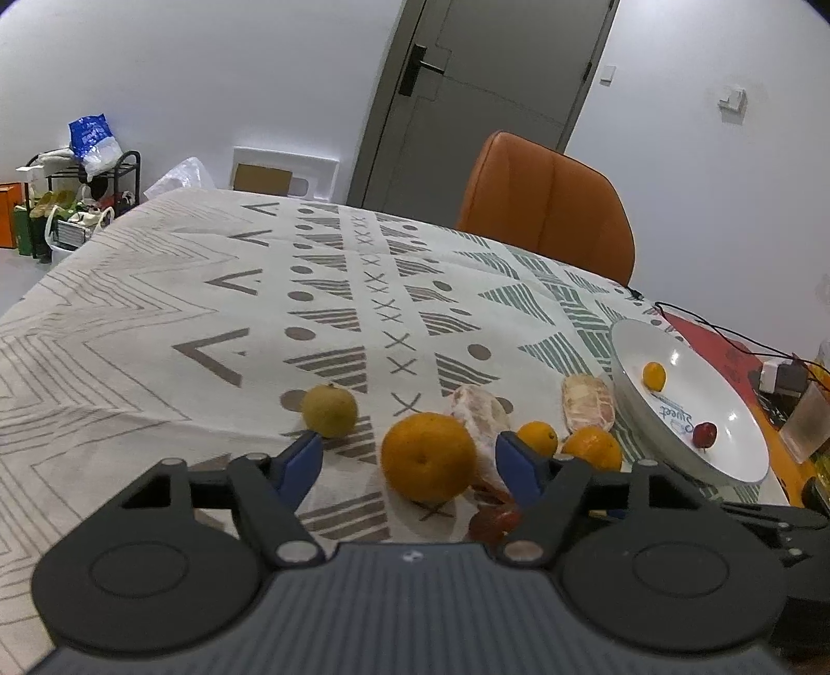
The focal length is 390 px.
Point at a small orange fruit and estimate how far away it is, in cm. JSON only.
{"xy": [428, 453], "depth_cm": 15.7}
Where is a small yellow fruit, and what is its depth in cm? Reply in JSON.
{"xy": [330, 408], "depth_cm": 17.7}
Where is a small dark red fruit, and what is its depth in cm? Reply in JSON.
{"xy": [704, 434], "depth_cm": 25.3}
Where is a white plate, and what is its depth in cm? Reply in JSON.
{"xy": [695, 394], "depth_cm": 32.4}
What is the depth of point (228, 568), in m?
0.050
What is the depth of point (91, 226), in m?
1.033
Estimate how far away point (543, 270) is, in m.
0.485
